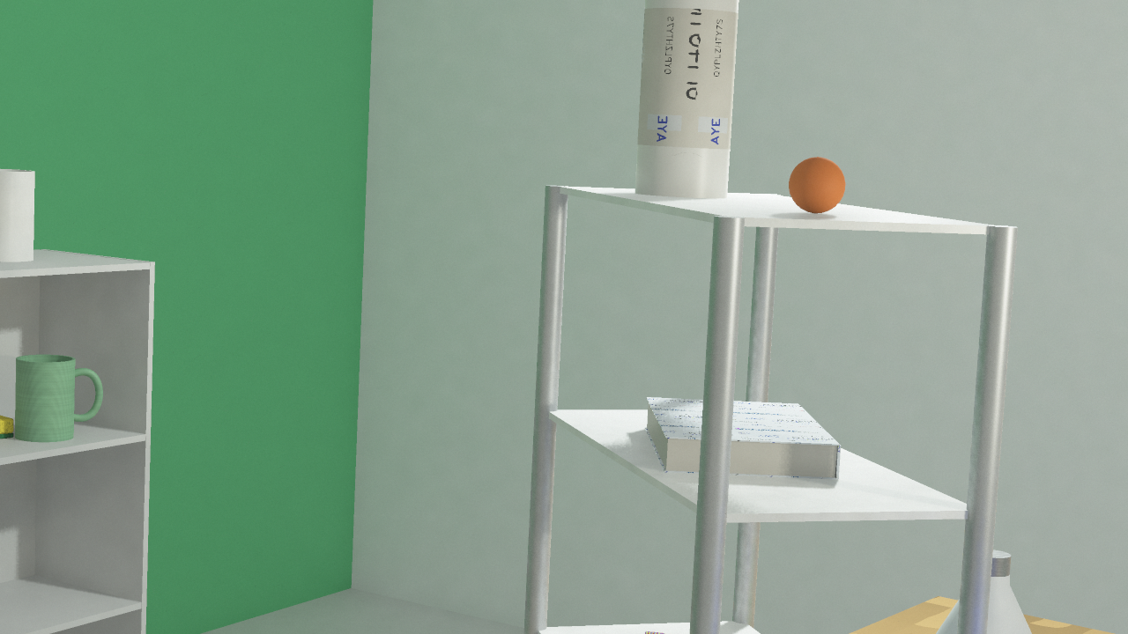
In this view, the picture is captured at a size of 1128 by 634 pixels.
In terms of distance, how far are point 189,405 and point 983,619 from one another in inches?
138.72

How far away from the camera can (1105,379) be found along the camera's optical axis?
3.969 metres

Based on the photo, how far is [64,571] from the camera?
8.179 ft

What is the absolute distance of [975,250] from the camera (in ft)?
13.479

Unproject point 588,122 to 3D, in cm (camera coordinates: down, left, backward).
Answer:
(-50.2, -6.3, -464.3)

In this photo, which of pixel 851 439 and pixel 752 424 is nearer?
pixel 752 424

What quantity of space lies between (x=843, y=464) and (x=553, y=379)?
29.4cm

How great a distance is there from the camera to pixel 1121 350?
394.6 cm

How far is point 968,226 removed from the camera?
1212mm

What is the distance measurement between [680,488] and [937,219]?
10.35 inches

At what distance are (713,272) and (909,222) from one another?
0.486 ft

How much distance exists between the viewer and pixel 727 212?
1.220 meters

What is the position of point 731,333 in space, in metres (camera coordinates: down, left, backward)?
(0.011, -0.109, -1.163)

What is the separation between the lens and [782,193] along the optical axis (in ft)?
14.306

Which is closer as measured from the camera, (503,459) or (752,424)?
(752,424)

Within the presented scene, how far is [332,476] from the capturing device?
16.573 feet

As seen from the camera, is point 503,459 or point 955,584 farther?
point 503,459
